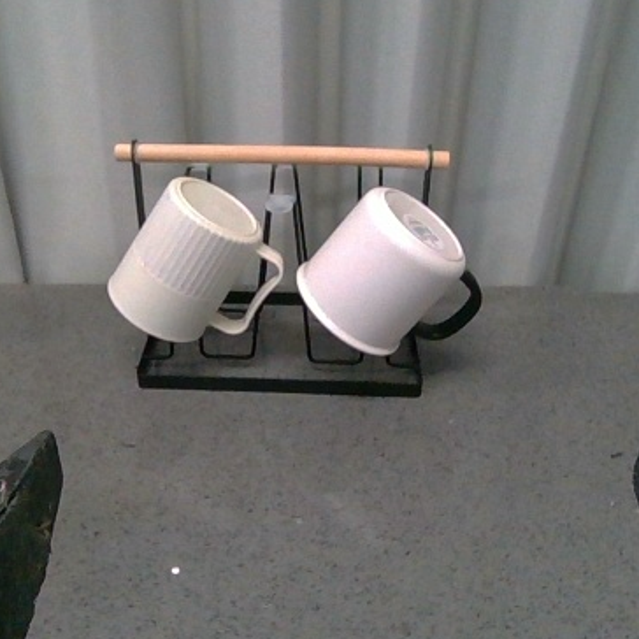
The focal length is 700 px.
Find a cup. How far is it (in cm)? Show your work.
Pixel: (199, 239)
Edges: (155, 335), (243, 204)
Apparent size = √((243 − 155)² + (335 − 204)²) = 158 px
Real size ≈ 11.6 cm
Depth = focal length × real size ÷ apparent size = 700 × 11.6 ÷ 158 = 51.4 cm
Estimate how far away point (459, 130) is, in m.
0.662
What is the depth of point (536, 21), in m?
0.589
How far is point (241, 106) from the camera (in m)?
0.621
